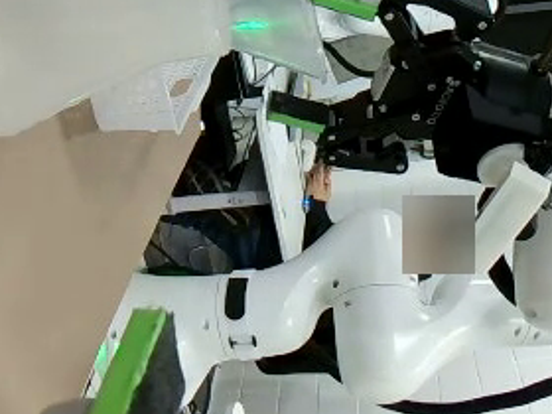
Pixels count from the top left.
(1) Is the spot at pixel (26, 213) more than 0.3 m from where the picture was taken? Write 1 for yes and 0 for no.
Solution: 1
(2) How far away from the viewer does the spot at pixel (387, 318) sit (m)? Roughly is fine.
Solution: Approx. 0.80 m
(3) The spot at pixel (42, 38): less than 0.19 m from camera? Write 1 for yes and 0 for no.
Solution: 0
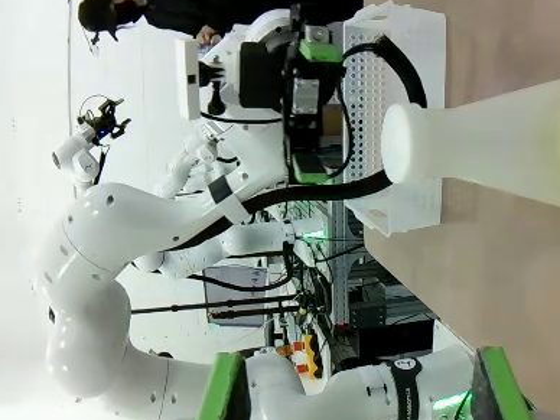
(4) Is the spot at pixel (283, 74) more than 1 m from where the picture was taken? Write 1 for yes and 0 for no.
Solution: 0
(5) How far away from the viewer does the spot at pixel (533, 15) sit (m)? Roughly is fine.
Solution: Approx. 0.41 m
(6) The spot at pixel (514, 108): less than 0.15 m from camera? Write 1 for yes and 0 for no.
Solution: 0
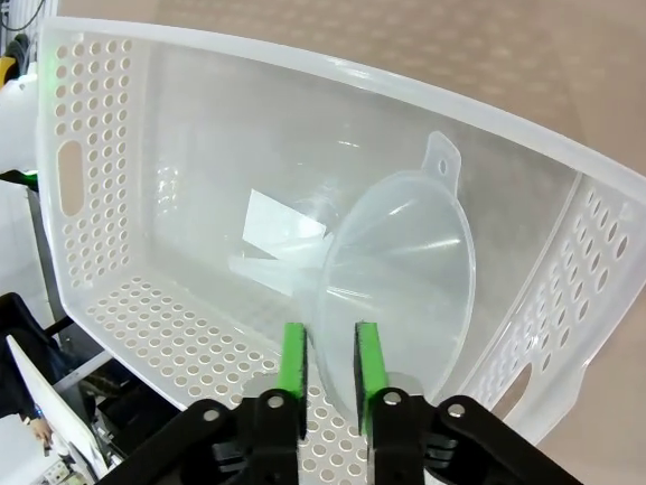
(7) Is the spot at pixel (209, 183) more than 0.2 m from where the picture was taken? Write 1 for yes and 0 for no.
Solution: 1
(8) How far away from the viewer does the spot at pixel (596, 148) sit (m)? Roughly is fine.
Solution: Approx. 0.14 m
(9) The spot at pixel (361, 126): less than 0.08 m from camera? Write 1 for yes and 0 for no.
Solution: 0
